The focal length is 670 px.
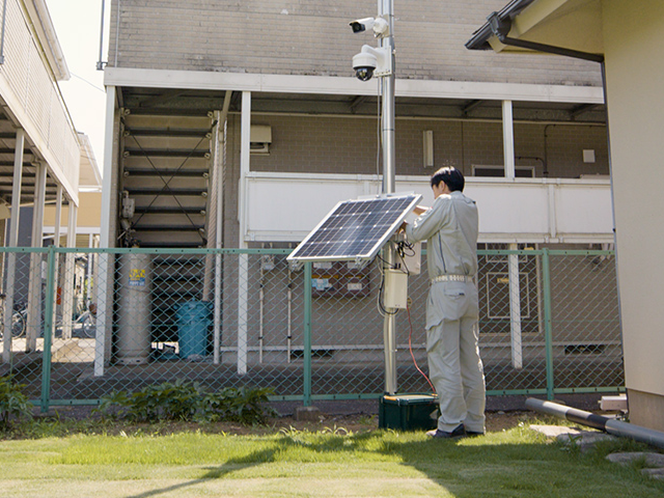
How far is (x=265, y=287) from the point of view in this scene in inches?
396

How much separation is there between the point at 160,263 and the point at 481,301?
5294 mm

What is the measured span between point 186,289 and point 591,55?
6876mm

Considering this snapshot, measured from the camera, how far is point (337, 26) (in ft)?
32.1

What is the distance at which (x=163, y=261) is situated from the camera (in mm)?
10649

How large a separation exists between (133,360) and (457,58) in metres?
6.28

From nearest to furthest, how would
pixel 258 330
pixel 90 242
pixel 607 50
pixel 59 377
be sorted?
1. pixel 607 50
2. pixel 59 377
3. pixel 258 330
4. pixel 90 242

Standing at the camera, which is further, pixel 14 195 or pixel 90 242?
pixel 90 242

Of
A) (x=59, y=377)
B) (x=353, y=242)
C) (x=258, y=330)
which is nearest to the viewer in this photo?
(x=353, y=242)

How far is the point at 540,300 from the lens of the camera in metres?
10.2

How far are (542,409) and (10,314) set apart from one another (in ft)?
22.1

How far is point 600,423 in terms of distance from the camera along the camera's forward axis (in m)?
4.79

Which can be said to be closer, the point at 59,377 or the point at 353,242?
the point at 353,242

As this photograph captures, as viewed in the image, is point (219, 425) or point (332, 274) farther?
point (332, 274)

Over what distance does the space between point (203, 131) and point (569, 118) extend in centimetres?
599

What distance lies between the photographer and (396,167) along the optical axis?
36.0ft

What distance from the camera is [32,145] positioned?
11.4 metres

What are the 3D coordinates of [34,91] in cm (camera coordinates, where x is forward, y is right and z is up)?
(1098, -494, 261)

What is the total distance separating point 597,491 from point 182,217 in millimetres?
9000

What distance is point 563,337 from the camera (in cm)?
1049

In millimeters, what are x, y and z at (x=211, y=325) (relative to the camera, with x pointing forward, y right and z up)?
(9607, -1737, -1095)

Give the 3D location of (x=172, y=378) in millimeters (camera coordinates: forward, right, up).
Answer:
(7737, -1847, -1497)

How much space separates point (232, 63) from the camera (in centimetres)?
923
